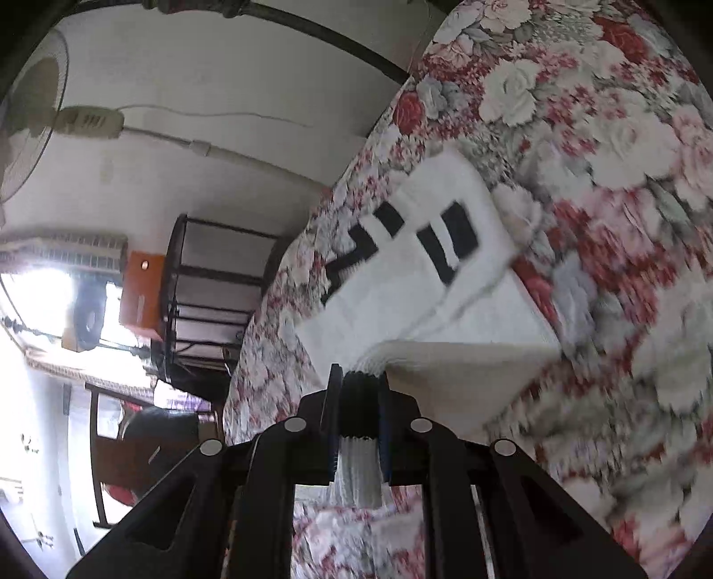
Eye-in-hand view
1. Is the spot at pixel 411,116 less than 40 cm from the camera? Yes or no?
Yes
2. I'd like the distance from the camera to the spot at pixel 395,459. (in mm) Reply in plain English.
From the lens, the spot at pixel 395,459 is about 68 mm away.
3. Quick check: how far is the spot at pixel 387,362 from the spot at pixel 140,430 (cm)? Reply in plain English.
The distance of the spot at pixel 387,362 from the spot at pixel 140,430 is about 108 cm.
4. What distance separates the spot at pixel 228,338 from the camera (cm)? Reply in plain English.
From where the picture was taken, the spot at pixel 228,338 is about 147 cm away.
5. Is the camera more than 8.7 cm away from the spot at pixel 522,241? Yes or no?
Yes
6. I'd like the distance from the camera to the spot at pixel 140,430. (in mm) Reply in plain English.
The spot at pixel 140,430 sits 679 mm from the camera.
